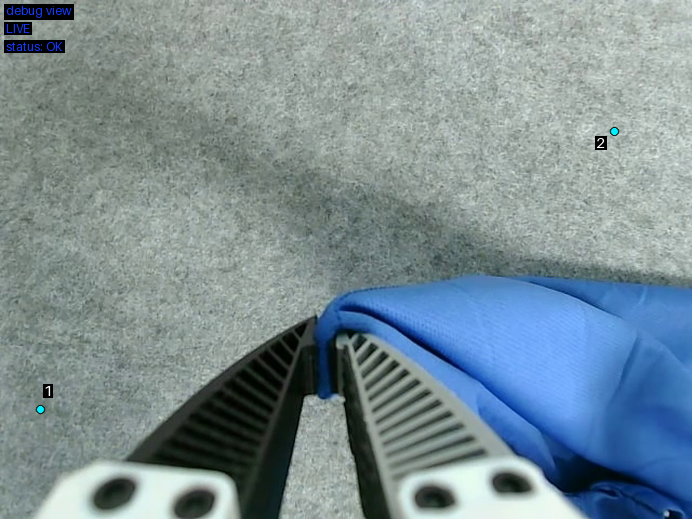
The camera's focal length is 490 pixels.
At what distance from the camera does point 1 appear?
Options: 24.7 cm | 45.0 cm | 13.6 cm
24.7 cm
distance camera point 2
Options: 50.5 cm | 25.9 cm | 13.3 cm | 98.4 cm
25.9 cm
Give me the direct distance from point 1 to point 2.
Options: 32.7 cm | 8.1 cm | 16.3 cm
32.7 cm
